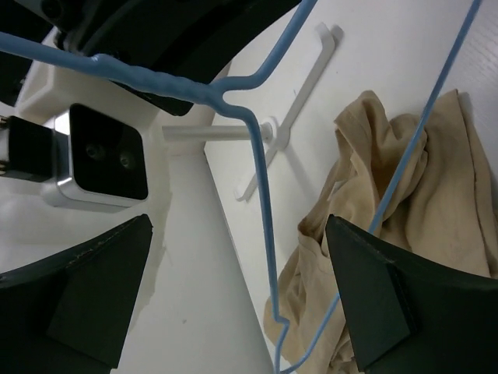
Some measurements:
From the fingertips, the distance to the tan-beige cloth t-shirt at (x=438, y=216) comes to 8.0 inches.
